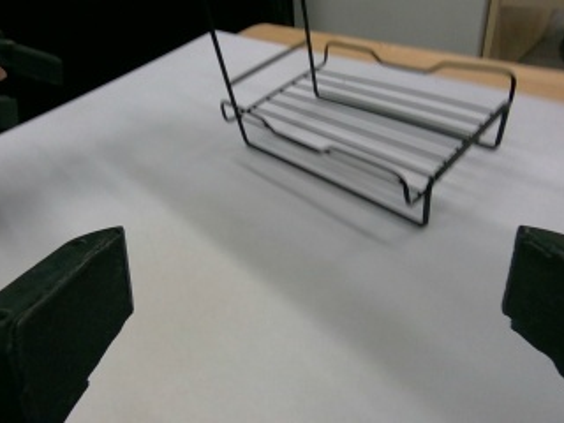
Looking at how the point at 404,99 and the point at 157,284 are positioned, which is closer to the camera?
the point at 157,284

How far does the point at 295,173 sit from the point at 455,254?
148 millimetres

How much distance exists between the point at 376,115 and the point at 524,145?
0.131 meters

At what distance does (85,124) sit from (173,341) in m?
0.375

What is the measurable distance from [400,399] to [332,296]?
0.227 ft

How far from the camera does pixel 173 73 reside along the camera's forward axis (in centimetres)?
56.8

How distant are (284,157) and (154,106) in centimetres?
23.7

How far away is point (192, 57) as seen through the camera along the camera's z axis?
0.604 meters

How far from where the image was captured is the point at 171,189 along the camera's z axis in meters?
0.353

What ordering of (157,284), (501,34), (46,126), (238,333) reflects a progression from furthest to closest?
(501,34), (46,126), (157,284), (238,333)

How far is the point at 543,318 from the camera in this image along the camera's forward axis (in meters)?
0.081

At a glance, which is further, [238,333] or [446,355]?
[238,333]

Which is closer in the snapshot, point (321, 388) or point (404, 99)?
point (321, 388)

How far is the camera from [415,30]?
1.457m

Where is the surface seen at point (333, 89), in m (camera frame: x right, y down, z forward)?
(0.059, -0.139, 0.434)

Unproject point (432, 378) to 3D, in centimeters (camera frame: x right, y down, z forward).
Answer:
(7.6, 8.4, 19.2)

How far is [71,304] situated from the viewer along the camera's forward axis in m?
0.068

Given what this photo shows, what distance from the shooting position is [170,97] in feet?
1.654

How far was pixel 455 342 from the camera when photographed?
0.665 feet

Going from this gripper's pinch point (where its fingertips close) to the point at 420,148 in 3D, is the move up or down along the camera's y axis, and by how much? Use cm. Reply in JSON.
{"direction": "up", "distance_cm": 6.0}

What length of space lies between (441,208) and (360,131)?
12.3 centimetres

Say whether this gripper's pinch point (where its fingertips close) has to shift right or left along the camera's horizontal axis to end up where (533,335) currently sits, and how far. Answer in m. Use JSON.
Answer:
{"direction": "right", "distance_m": 0.047}

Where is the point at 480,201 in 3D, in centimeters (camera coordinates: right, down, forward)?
(14.0, -0.7, 27.0)

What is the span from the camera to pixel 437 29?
1396 millimetres

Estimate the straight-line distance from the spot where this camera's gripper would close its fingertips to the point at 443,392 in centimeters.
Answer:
13.0

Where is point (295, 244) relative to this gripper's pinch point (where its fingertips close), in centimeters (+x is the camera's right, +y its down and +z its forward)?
(0.1, 1.7, 16.3)

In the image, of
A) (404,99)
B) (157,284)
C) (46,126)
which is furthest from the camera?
(46,126)
